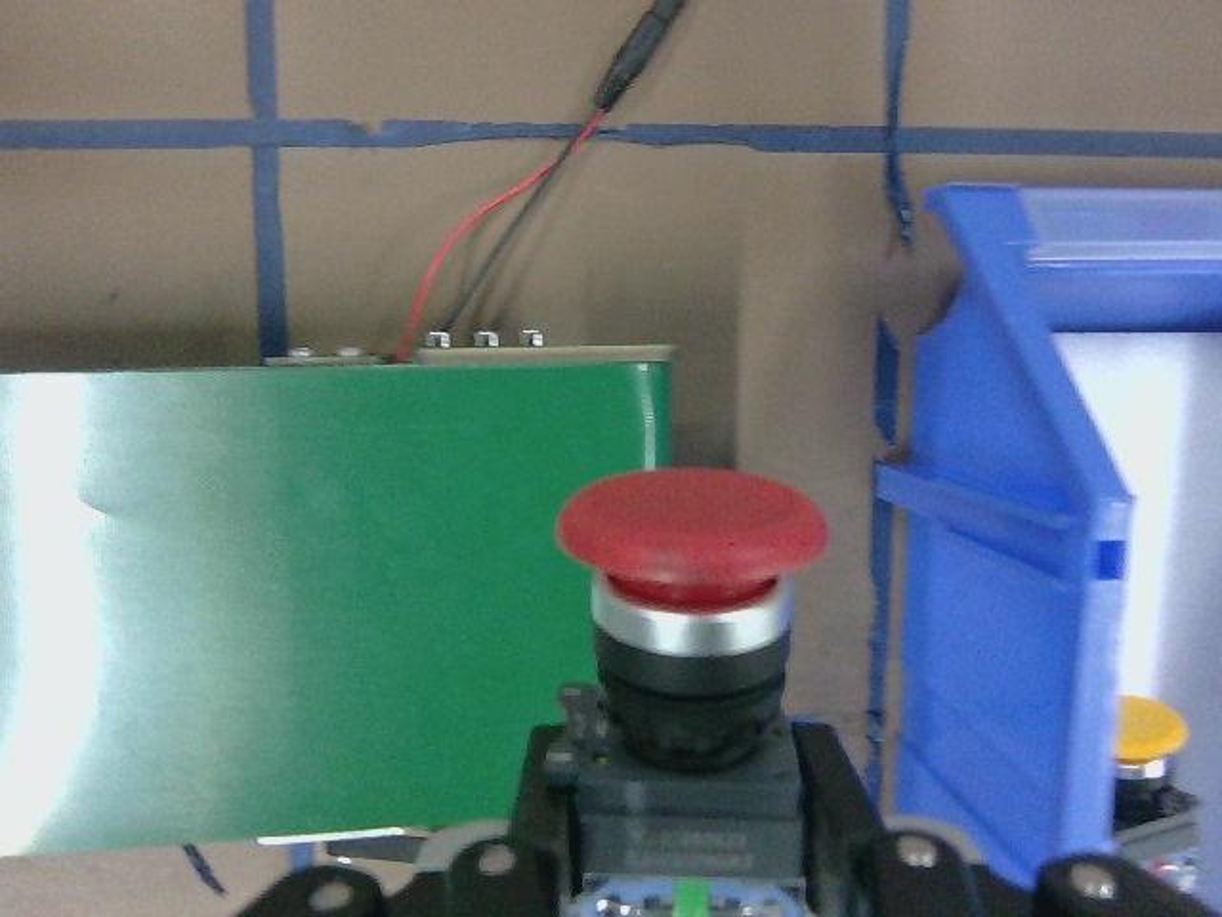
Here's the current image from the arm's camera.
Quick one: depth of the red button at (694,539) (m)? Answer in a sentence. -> From the lens, the red button at (694,539) is about 0.129 meters away.
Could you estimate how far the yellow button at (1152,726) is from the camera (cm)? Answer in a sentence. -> The yellow button at (1152,726) lies at roughly 33.3 centimeters from the camera.
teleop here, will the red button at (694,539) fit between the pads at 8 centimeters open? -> yes
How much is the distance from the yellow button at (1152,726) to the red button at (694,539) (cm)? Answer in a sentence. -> The real-world distance between the yellow button at (1152,726) and the red button at (694,539) is approximately 29.4 centimeters.
